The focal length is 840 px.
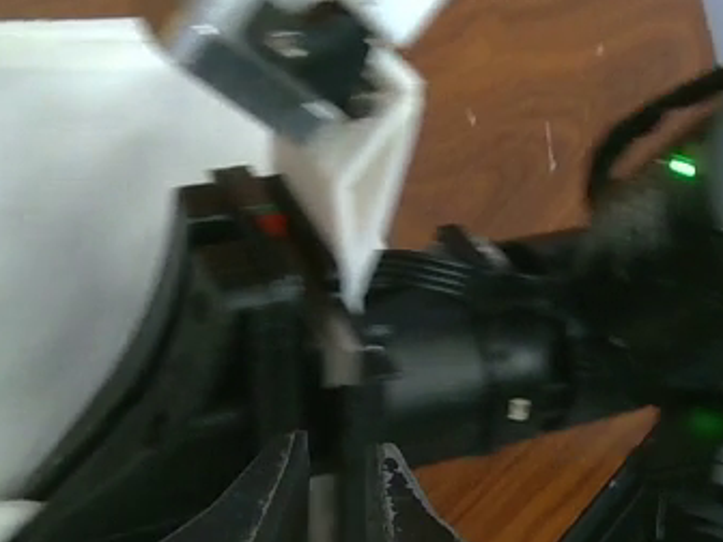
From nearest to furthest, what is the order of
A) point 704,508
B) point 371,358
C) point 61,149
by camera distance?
point 371,358
point 704,508
point 61,149

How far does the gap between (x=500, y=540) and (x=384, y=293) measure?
22.6 cm

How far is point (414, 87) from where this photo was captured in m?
0.16

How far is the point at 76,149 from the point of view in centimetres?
26.2

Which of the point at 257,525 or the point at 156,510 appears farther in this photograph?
the point at 156,510

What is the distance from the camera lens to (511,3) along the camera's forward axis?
0.43m

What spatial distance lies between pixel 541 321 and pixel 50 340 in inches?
5.63

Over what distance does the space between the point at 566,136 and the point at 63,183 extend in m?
0.28

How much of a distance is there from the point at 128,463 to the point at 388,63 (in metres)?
0.11

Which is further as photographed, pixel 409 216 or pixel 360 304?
pixel 409 216

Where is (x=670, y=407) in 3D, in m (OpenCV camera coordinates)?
(0.088, 0.039, 0.233)

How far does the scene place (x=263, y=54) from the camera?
0.496ft

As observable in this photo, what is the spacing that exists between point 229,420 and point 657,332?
96mm

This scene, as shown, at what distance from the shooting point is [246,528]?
10.0 cm

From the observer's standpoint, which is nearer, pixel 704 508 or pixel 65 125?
pixel 704 508

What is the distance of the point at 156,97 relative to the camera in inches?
11.13

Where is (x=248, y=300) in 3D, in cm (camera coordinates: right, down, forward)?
(-2.2, 0.6, 16.8)

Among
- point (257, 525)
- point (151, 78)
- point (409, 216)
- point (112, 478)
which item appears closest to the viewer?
point (257, 525)

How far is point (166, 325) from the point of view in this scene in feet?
0.65

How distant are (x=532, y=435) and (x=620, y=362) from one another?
0.03 meters

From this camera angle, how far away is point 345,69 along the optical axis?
15.6cm

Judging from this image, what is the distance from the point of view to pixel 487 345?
200mm

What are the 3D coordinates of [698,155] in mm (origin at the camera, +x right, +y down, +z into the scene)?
(63, -21, 156)
